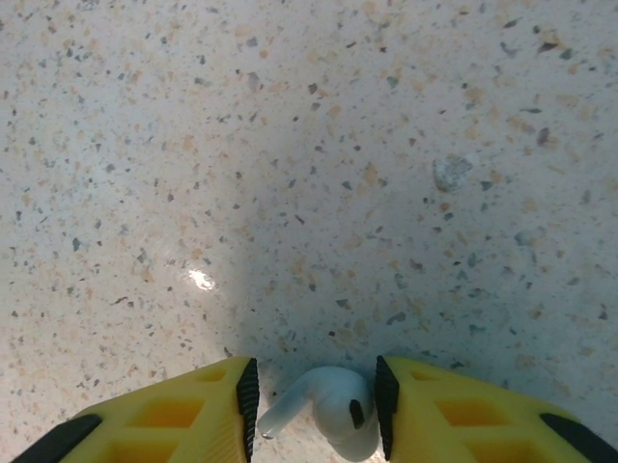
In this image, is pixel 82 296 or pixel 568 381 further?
pixel 82 296

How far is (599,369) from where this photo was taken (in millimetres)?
79

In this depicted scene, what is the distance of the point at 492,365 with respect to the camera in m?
0.086

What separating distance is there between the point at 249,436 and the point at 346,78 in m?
0.088

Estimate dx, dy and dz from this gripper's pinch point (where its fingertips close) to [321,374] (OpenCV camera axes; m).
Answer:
(0.001, 0.000, 0.000)

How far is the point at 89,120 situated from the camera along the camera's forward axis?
0.390 feet

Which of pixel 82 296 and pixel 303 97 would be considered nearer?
pixel 303 97

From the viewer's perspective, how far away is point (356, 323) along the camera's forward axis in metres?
0.095

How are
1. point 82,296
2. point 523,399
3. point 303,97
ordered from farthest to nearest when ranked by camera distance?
1. point 82,296
2. point 303,97
3. point 523,399

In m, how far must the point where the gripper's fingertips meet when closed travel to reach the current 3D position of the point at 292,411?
0.013

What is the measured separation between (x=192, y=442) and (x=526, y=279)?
0.074 meters

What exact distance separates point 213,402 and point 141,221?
0.068 meters

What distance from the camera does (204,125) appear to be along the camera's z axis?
106mm

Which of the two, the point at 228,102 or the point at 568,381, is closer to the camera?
the point at 568,381

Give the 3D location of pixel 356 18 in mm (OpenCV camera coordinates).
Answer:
(11, -53, 91)

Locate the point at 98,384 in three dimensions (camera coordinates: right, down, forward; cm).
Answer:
(-7.0, 4.9, 12.4)

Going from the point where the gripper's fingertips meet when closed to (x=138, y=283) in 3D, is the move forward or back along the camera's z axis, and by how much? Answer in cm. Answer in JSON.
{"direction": "forward", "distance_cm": 2.3}

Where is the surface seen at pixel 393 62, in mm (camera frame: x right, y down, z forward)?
(20, -41, 89)

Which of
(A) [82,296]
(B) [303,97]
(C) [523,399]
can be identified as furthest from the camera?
(A) [82,296]

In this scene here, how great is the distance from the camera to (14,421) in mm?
138

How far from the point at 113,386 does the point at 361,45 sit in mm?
126

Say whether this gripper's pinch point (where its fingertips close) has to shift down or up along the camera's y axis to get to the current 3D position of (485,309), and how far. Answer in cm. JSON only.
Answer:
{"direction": "up", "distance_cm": 1.8}

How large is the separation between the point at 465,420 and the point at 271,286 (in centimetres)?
5.5

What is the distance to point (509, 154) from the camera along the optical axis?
83 millimetres

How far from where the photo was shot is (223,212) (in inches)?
4.16

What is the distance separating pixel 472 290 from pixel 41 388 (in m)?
0.147

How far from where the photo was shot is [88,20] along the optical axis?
0.383 ft
